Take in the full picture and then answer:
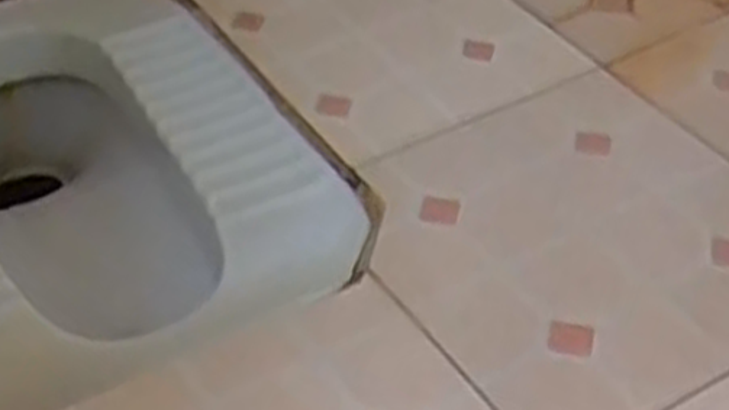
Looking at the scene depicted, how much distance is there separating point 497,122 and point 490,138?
0.66 inches

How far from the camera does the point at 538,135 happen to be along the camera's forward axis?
922 mm

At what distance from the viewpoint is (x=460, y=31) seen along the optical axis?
102.4 centimetres

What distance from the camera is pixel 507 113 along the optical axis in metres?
0.93

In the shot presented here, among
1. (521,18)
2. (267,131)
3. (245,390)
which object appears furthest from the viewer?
(521,18)

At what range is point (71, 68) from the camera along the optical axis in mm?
1049

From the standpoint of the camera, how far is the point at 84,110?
1071mm

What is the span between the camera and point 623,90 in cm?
94.6

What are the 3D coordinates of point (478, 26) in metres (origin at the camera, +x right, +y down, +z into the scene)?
(0.101, -0.157, 1.027)

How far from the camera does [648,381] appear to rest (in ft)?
2.43

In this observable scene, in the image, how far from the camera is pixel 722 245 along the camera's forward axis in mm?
820

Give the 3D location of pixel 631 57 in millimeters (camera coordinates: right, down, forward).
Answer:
(230, -128, 1012)

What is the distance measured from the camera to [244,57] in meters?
1.00

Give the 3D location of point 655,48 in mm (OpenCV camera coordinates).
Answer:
(252, -135, 1012)

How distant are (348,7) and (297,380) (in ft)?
1.40

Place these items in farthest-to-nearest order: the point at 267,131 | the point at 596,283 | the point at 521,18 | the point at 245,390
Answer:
1. the point at 521,18
2. the point at 267,131
3. the point at 596,283
4. the point at 245,390

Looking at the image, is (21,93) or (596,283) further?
(21,93)

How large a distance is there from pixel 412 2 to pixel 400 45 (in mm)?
82

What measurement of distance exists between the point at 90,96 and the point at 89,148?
59 mm

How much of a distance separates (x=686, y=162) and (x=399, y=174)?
8.66 inches

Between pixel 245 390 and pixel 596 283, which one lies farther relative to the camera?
pixel 596 283

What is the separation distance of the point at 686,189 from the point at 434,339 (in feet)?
0.79
